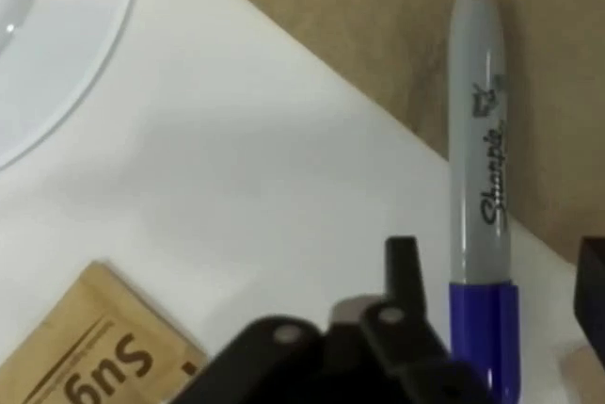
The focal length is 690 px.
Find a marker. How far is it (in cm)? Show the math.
Pixel: (485, 326)
Edge pixels: (452, 205), (506, 203)
Apparent size = √((506 - 452)² + (205 - 203)²) = 54 px
True size ≈ 1.7 cm
Depth = focal length × true size / apparent size = 690 × 1.7 / 54 = 21.7 cm
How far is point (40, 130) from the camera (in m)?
0.210
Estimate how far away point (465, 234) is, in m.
0.213
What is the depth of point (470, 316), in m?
0.213
